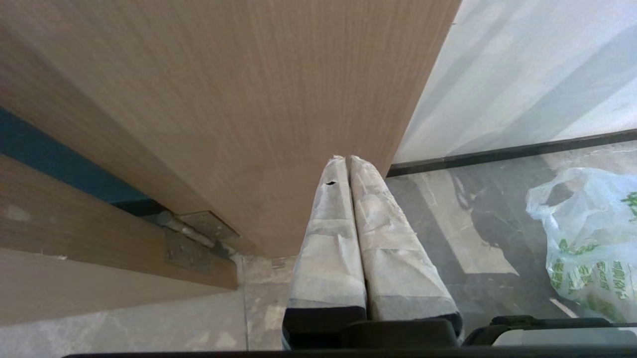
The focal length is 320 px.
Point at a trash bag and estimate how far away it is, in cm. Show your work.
Location: (589, 223)
Edge pixels: (581, 167), (581, 305)
Apparent size = 305 - 167 = 138 px
True size ≈ 24.4 cm
Depth = focal length * true size / apparent size = 320 * 24.4 / 138 = 56.6 cm
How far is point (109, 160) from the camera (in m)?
0.24
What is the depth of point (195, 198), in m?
0.33
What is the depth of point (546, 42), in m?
0.41
